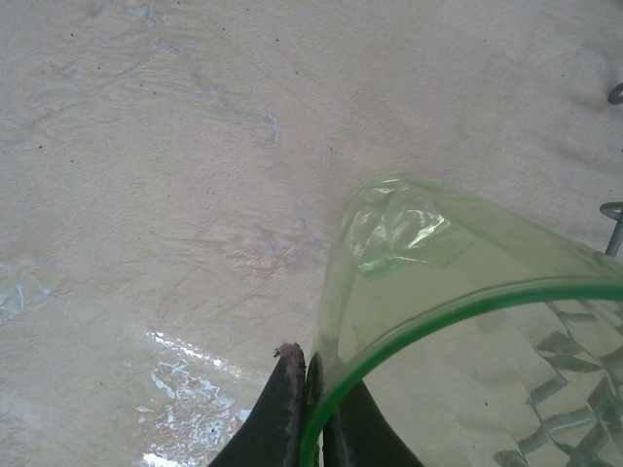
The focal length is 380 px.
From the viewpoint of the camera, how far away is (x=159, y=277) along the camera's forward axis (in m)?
0.20

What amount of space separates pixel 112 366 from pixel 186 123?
0.13 metres

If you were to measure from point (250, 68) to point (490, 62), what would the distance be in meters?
0.13

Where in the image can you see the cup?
(438,282)

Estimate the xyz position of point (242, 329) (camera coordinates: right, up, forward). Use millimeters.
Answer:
(-34, -52, 201)

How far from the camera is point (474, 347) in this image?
20.6 cm

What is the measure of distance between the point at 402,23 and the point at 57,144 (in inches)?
7.64

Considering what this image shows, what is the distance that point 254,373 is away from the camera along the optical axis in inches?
7.92

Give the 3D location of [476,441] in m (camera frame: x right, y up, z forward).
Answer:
(0.093, -0.116, 0.207)

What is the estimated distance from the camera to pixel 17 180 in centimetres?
19.4

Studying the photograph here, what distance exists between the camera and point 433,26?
20.6cm

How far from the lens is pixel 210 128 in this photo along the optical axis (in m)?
0.20

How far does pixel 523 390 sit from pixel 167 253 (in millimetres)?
207

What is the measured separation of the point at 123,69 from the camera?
19.7 cm

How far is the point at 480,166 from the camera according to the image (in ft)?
0.68
